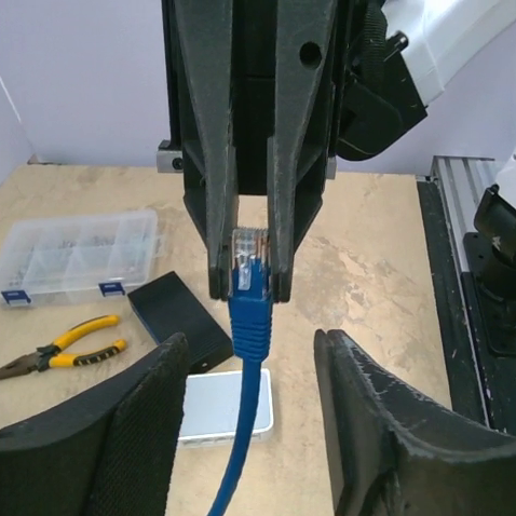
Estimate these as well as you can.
(1) If the items were listed from top to bottom as they appear in the image, would the plug at (248,259) come before the switch at (205,405)?
Solution: yes
(2) If pixel size alone were used to judge real size, would that method underestimate or overestimate the switch at (205,405) relative to the plug at (248,259)?
Solution: underestimate
(3) If you push the switch at (205,405) sideways from its left side, as seen from the camera, does it move toward the gripper or away from the gripper?
Solution: toward the gripper
(4) Which direction, left or right, do you sweep the switch at (205,405) to get it farther from the gripper, as the camera sees it?
Solution: left
